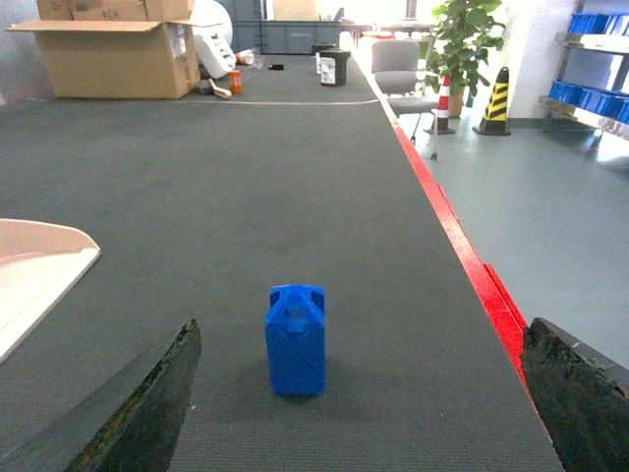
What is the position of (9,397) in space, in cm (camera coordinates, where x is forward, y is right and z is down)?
(33.4, -27.1, 13.3)

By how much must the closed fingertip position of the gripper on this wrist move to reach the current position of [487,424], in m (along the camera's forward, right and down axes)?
(0.212, 0.125, 0.123)

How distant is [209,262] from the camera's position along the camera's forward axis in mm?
520

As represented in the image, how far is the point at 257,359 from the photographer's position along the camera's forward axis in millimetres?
371

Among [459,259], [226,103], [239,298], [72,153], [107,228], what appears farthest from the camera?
[226,103]

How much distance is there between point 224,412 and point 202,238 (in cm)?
30.7

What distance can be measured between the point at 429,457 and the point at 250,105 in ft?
4.268

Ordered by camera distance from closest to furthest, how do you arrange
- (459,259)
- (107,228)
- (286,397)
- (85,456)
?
(85,456), (286,397), (459,259), (107,228)

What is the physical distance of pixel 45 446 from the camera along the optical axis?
6.1 centimetres

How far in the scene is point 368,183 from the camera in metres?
0.767

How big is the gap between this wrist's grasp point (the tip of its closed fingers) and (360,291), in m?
0.367

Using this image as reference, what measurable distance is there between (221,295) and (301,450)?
215 mm

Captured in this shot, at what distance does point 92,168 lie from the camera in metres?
0.827

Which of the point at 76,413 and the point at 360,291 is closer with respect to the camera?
the point at 76,413

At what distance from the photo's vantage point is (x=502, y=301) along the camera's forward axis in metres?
0.447

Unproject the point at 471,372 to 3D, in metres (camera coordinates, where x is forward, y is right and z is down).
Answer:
(0.359, 0.137, 0.119)

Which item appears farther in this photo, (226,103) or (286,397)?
(226,103)

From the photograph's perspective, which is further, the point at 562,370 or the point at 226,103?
the point at 226,103

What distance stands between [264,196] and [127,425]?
0.657m

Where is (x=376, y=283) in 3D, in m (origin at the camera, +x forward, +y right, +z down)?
(0.479, 0.067, 0.049)

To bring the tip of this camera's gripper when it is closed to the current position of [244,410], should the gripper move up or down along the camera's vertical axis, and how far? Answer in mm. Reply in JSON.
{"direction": "down", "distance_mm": 116}

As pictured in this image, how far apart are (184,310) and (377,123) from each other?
892 mm

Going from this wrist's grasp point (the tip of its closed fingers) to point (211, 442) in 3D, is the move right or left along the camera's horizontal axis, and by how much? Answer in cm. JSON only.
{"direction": "left", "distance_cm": 9.5}

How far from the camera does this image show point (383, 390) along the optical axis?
342 millimetres

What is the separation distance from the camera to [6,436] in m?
0.304

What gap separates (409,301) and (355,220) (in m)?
0.213

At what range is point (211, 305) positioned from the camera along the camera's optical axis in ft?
1.449
